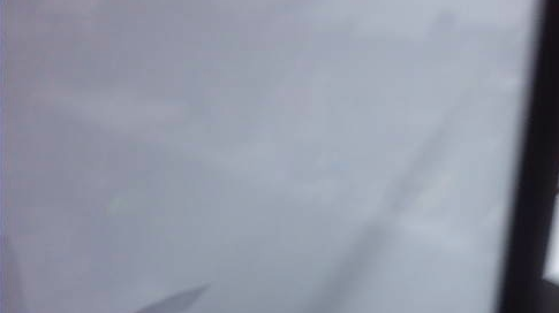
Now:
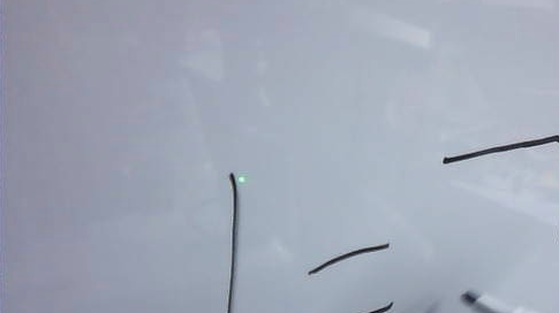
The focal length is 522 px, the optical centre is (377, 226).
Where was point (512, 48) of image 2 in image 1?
[310, 107]
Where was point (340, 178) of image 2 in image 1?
[138, 242]
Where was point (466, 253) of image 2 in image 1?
[292, 297]
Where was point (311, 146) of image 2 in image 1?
[100, 214]
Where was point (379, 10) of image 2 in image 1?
[160, 81]
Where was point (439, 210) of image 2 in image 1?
[256, 260]
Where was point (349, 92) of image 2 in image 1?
[137, 159]
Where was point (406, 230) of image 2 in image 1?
[222, 284]
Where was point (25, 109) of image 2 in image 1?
out of view
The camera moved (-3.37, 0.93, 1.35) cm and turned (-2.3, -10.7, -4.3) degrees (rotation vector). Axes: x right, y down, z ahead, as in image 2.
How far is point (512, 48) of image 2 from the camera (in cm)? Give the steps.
Match in image 1: (310, 107)
Lens distortion: small
With the camera's turn undone = (310, 107) rotated by (2.3, 10.7, 4.3) degrees = (418, 84)
Parallax in x = 418 - 512 = -94 px
Pixels from centre = 418 - 377 = 41 px
Depth = (focal length * move right - pixels from centre * move ahead) / parallax = (522 * (-3.37) - 41 * 1.35) / (-94) = (-1759.14 - 55.35) / (-94) = -1814.49 / (-94) = 19.3 cm
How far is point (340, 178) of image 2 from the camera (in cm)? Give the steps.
Match in image 1: (138, 242)
Lens distortion: small
With the camera's turn undone = (138, 242) rotated by (2.3, 10.7, 4.3) degrees = (248, 207)
Parallax in x = 248 - 340 = -92 px
Pixels from centre = 248 - 377 = -129 px
Depth = (focal length * move right - pixels from centre * move ahead) / parallax = (522 * (-3.37) - (-129) * 1.35) / (-92) = (-1759.14 - (-174.15)) / (-92) = -1584.99 / (-92) = 17.2 cm
